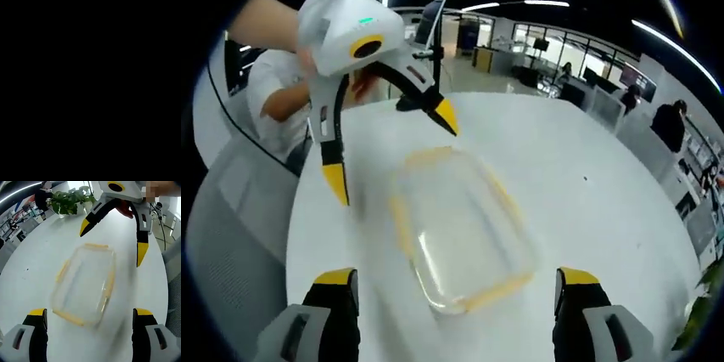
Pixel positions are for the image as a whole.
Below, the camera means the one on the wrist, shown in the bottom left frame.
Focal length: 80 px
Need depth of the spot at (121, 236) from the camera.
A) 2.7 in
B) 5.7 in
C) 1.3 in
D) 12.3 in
D
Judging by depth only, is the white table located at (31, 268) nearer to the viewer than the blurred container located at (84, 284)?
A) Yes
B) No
B
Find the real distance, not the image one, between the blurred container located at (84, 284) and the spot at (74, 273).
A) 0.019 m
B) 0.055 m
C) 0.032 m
B
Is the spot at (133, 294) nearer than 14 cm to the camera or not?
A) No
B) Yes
A
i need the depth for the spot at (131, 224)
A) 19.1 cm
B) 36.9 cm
B
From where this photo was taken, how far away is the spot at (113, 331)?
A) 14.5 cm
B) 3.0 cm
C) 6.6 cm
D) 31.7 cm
A
